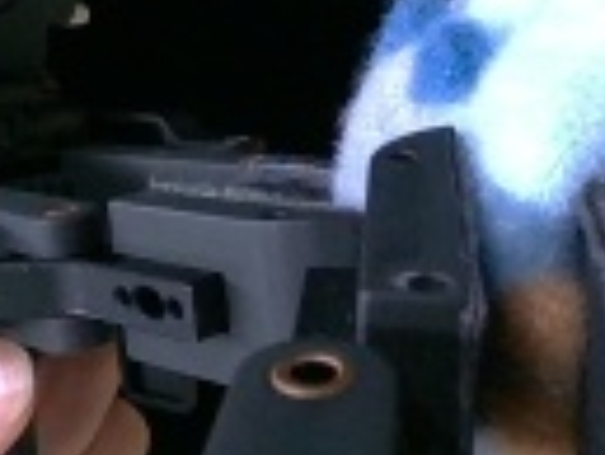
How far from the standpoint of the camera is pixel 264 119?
871mm

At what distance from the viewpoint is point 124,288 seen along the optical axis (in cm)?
14.4

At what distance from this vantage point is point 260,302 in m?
0.13

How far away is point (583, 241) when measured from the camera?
87mm

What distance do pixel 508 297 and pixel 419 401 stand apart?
0.073ft

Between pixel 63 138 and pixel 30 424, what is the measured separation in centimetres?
5.8

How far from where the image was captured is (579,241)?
88 millimetres

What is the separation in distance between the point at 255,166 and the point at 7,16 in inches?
2.76

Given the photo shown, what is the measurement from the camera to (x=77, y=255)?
151 millimetres

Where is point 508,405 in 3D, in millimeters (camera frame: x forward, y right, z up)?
(92, 19, -16)

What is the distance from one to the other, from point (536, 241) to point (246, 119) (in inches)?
30.94

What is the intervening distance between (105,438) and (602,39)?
0.16m

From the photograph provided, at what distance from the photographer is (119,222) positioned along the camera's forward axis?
147 millimetres

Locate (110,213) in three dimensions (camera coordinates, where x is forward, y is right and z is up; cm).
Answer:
(14.7, -2.7, 0.2)

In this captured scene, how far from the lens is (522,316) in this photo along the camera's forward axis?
0.09 metres

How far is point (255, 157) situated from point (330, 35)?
68.9cm

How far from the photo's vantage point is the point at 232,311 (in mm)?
137

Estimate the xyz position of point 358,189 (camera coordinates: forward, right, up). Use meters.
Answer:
(0.128, 0.007, 0.005)
